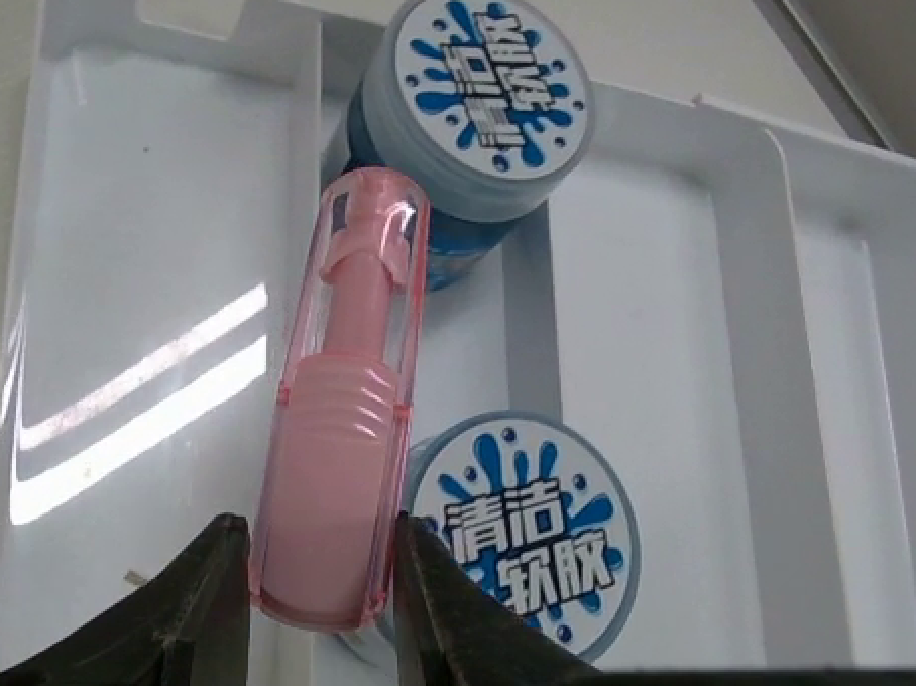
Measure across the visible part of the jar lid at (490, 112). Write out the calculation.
Physical span ≈ 6.1 cm
Endpoints: (391, 25), (563, 175)
Apparent span = √((563 − 391)² + (175 − 25)²) = 228 px
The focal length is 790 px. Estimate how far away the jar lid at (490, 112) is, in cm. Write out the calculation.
Distance from the camera = focal length × physical span ÷ apparent span = 790 × 6.1 ÷ 228 = 21.1 cm
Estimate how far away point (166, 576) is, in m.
0.110
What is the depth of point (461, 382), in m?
0.270
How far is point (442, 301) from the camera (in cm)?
27.5
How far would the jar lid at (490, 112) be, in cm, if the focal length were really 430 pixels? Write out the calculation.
Distance from the camera = focal length × physical span ÷ apparent span = 430 × 6.1 ÷ 228 = 11.5 cm
